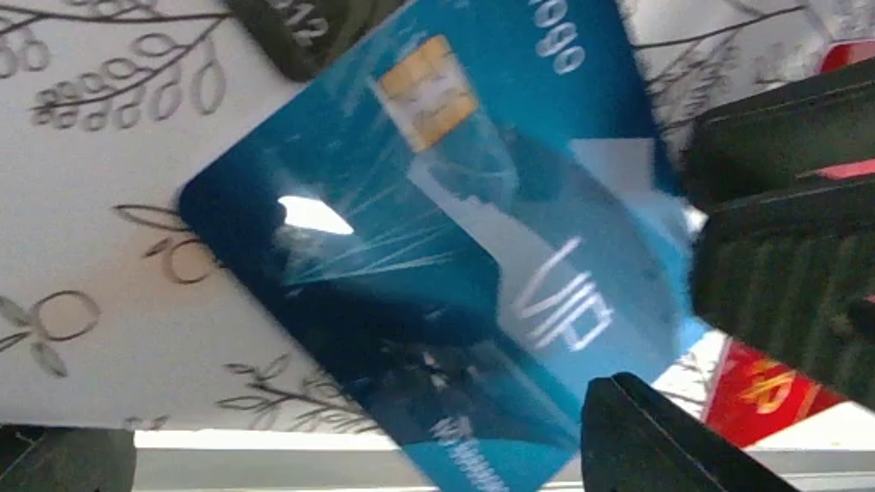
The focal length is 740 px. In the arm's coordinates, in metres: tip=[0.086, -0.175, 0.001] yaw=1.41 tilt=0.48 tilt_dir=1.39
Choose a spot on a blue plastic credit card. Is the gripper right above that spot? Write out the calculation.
Blue plastic credit card: pixel (441, 214)
Going straight down, the gripper lands at: (360, 412)
Offset right in the image ~ 0.011 m
Offset up in the image ~ 0.027 m
Image right, in the arm's axes = (cos(yaw), sin(yaw)) = (cos(1.41), sin(1.41)) = (0.160, 0.987)
Image up, in the arm's axes = (-sin(yaw), cos(yaw)) = (-0.987, 0.160)
Move = offset right * image right + offset up * image up = 0.011 * (0.160, 0.987) + 0.027 * (-0.987, 0.160) = (-0.025, 0.015) m
Goal = tip + move = (0.086, -0.175) + (-0.025, 0.015) = (0.061, -0.160) m
Distance to move = sqrt((-0.025)**2 + 0.015**2) = 0.029 m
Lined up (within 0.02 m)? 0.029 >= 0.02, so no
